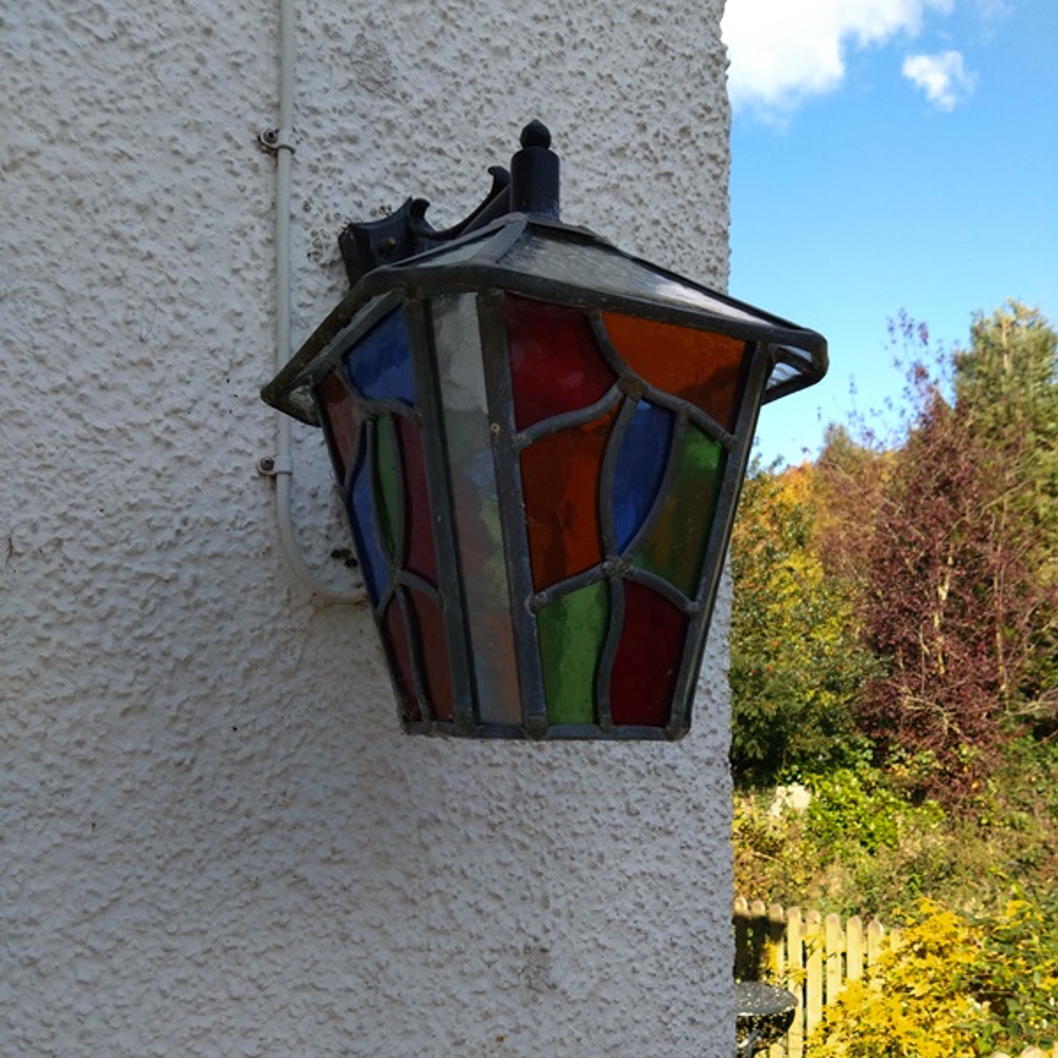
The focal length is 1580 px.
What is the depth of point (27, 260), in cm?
100.9
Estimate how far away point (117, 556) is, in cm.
102.6
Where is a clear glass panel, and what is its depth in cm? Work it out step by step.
Position in the image: (478, 510)
Opposite edges: (454, 298), (503, 722)
Apparent span = sqrt((503 - 454)**2 + (722 - 298)**2) = 427 px
Physical span ~ 23.2 cm
Distance from the camera = focal length * physical span / apparent span = 1580 * 23.2 / 427 = 85.8 cm
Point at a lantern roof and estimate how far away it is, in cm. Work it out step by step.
Position in the image: (552, 281)
Opposite edges: (346, 297), (822, 339)
Apparent span = sqrt((822 - 346)**2 + (339 - 297)**2) = 478 px
Physical span ~ 26.6 cm
Distance from the camera = focal length * physical span / apparent span = 1580 * 26.6 / 478 = 87.9 cm
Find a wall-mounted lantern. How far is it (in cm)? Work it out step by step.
Position in the image: (538, 461)
Opposite edges: (522, 133), (581, 736)
Apparent span = sqrt((581 - 522)**2 + (736 - 133)**2) = 606 px
Physical span ~ 33.7 cm
Distance from the camera = focal length * physical span / apparent span = 1580 * 33.7 / 606 = 87.9 cm
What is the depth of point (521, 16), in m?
1.241
